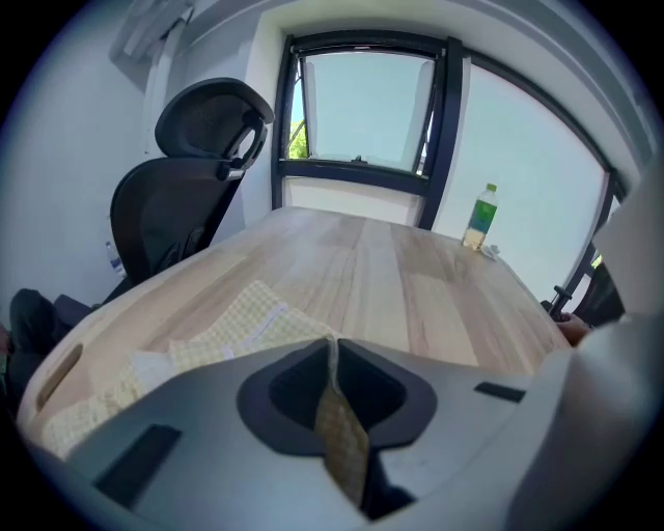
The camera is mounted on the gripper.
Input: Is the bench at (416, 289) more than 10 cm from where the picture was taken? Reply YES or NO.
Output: YES.
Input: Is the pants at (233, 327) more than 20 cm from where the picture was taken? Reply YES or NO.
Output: NO.
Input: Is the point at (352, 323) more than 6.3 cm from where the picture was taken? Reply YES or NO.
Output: YES.
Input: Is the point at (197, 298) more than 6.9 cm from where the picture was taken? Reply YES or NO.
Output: YES.
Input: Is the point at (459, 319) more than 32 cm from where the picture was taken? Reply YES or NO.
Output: NO.
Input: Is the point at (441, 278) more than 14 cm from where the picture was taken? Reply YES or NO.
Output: YES.
